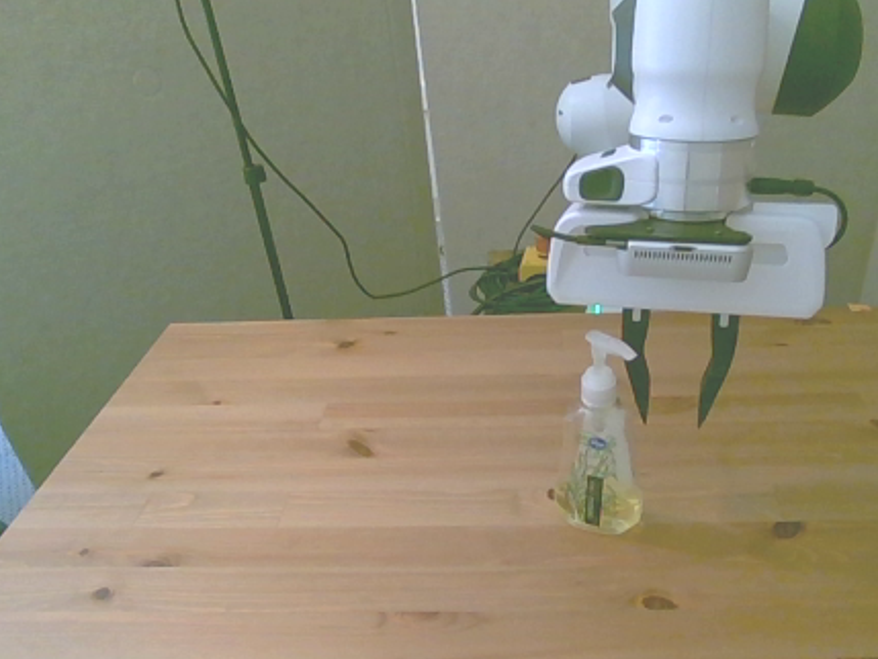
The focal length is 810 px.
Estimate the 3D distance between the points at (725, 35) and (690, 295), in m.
0.175
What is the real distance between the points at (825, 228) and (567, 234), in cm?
17.7
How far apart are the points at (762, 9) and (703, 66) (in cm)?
5.0
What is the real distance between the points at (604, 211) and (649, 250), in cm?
4.5
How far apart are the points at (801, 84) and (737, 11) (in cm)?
11.6
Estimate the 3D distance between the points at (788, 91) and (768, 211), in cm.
10.2
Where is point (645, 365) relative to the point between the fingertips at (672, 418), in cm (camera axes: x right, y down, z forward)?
-2.5, -4.2, -2.5
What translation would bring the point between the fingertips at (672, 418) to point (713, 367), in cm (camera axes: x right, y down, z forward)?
2.4, -4.0, -3.6
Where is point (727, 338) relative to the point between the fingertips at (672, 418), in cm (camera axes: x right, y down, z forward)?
3.2, -6.1, -4.8
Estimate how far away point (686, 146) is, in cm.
51.4
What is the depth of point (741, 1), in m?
0.482
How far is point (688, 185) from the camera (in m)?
0.524
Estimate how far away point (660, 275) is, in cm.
57.8
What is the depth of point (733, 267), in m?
0.565
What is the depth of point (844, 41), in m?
0.558
